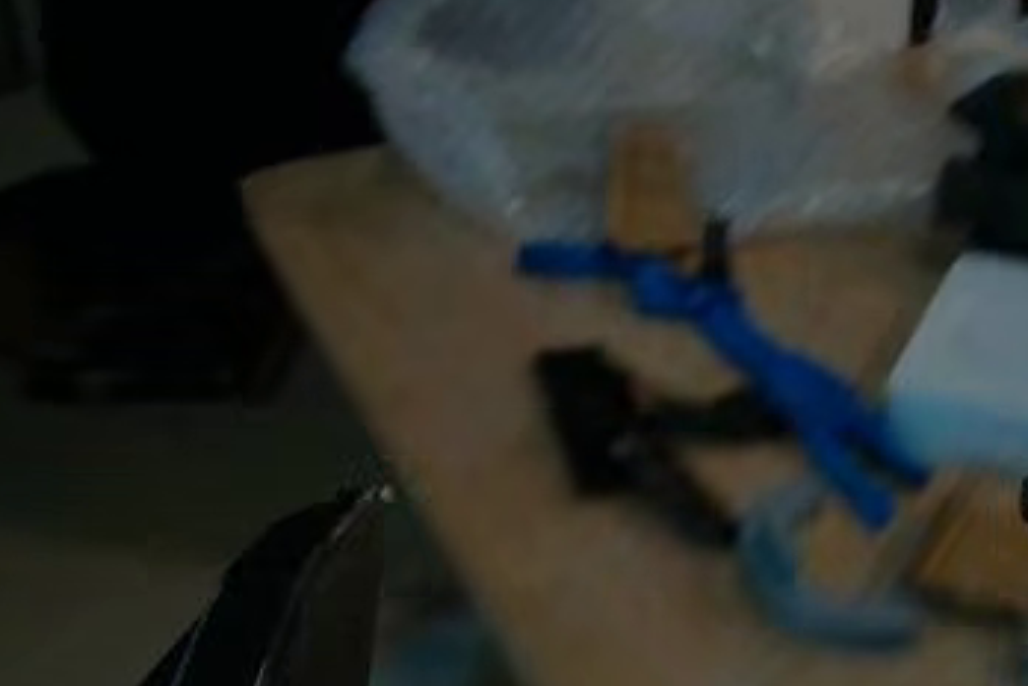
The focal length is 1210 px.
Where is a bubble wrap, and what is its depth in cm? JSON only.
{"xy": [506, 66], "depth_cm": 56.1}
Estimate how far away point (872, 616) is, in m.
0.304
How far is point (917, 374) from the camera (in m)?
0.387
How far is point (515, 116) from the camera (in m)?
0.561
